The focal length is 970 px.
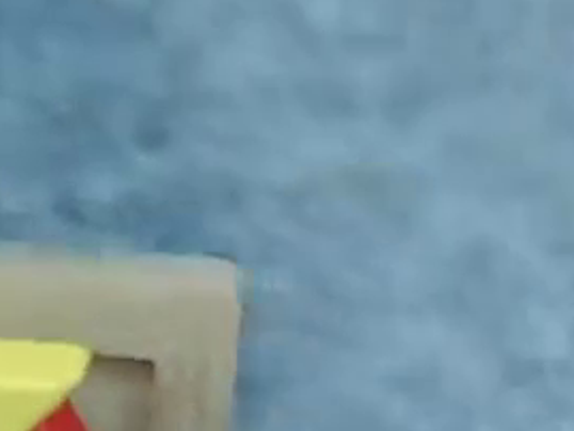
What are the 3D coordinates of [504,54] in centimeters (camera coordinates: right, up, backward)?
(2.6, 1.9, -11.9)

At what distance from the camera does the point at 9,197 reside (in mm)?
125

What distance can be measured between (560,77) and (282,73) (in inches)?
1.30

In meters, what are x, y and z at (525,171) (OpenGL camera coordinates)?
(0.030, 0.005, -0.123)

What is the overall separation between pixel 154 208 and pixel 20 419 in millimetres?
33

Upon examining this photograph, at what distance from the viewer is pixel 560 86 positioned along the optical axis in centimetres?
12.0

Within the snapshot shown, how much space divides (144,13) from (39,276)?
3.6cm

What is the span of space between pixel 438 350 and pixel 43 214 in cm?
5.6

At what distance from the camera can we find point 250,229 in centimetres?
12.6

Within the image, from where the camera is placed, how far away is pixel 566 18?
118mm

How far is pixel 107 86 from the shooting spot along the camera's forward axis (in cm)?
12.0

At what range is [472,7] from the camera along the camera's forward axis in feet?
0.38

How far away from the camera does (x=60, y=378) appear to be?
124 mm

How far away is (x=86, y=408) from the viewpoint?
12.9 cm

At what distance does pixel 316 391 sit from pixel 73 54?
2.16 inches

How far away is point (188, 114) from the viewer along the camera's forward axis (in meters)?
0.12

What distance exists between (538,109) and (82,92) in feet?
0.18

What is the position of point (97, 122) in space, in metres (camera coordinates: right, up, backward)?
(-0.024, 0.012, -0.121)
